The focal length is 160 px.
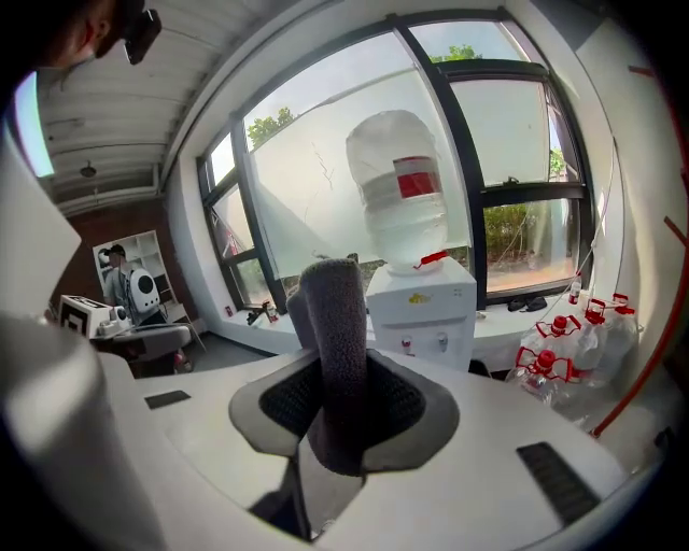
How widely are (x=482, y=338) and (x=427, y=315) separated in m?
0.60

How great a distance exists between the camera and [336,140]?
943mm

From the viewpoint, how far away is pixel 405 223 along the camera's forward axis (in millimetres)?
400

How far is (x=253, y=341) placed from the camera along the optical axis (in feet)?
5.29

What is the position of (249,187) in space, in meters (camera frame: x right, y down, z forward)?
(-0.911, -0.800, 1.319)

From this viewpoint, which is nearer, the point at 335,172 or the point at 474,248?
the point at 474,248

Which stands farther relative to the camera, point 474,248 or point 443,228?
point 474,248

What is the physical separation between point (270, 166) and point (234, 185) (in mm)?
574

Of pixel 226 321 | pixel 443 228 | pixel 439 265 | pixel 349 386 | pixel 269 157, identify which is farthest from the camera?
pixel 226 321

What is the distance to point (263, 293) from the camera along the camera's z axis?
1.86 m

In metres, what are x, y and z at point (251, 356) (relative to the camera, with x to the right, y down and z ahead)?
(-1.081, 0.979, 1.606)

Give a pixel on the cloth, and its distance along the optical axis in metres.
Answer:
[336, 343], 0.090 metres

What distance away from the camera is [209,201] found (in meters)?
1.62

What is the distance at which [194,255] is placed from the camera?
1.64 metres

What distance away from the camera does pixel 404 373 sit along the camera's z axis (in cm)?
7.2

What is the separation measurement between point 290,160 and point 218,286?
1805mm

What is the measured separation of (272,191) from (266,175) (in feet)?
0.54

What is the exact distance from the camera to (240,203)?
152.6 cm
